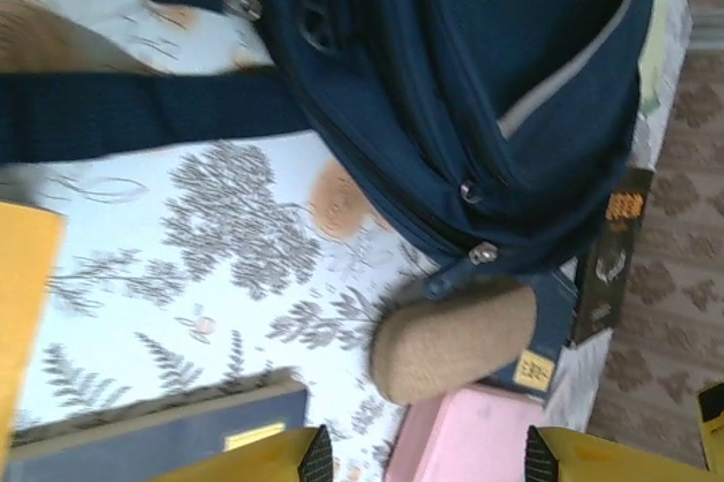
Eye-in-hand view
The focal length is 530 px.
> Does the robot need to move its hand up or down, as its camera sees things, to point at the dark strap?
up
> How far is the tan pouch beyond where the jaws currently end, along the gripper axis, in millimeters? A rough figure will do. Digits only.
203
> How far ahead along the tool axis is the pink case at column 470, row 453 from the TCP, in millimeters? A rough figure will do. Digits only.
220
> Shift needed to aim at the pink case, excluding any forward motion, in millimeters? A rough figure will do. Digits only. Count right and down as positive.
(+35, +229)
> Tell me the sideways offset of the dark strap relative to the end effector. Answer in millimeters. A rough figure will do. Digits only. Use signs: + is right.
-97
> From the jaws, how far left or right is the tan pouch, in millimeters? A rough figure will do. Digits only. Positive means right.
+19
